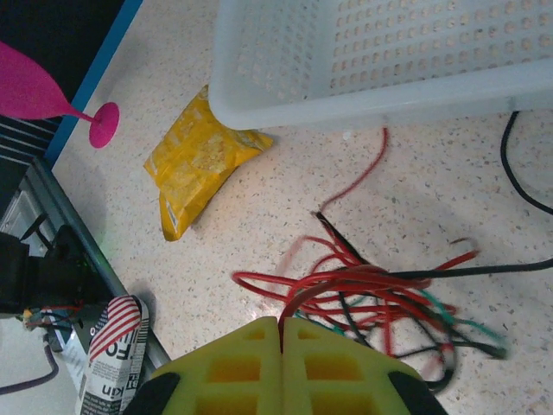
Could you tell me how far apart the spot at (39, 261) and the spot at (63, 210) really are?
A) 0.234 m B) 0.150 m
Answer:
B)
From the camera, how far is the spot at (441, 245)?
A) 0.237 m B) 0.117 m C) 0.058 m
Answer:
A)
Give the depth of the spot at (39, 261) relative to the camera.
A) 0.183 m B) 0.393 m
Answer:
B)
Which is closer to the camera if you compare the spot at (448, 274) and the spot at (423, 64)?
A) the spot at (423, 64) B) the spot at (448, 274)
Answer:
B)
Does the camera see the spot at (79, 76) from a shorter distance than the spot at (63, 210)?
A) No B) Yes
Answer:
A)
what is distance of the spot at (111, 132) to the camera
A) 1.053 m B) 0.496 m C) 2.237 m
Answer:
B)
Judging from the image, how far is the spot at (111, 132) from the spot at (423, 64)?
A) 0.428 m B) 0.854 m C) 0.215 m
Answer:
A)
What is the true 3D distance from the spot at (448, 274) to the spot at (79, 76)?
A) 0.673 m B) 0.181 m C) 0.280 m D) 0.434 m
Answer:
A)
